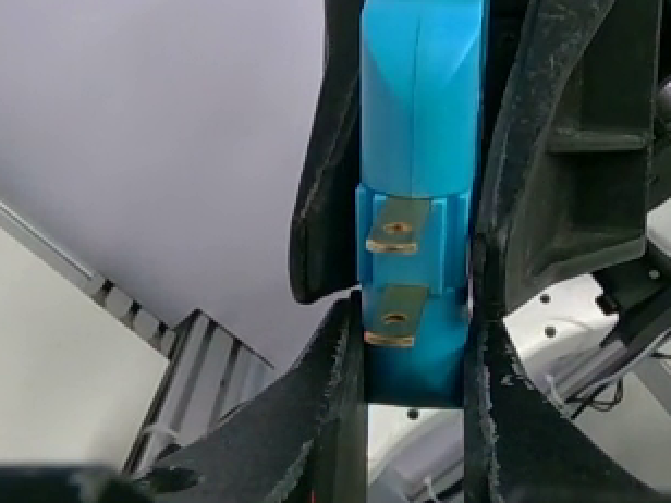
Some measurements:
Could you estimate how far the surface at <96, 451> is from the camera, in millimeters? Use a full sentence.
The surface at <96, 451> has a depth from the camera of 598 mm.
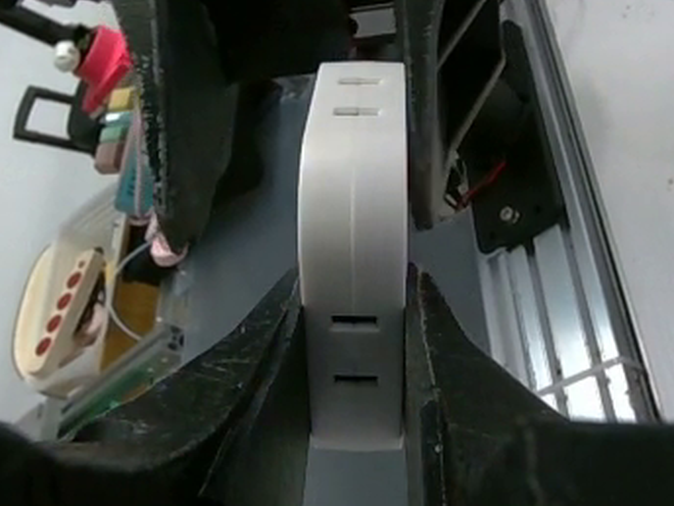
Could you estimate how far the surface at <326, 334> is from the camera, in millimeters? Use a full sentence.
The surface at <326, 334> has a depth from the camera of 109 mm.
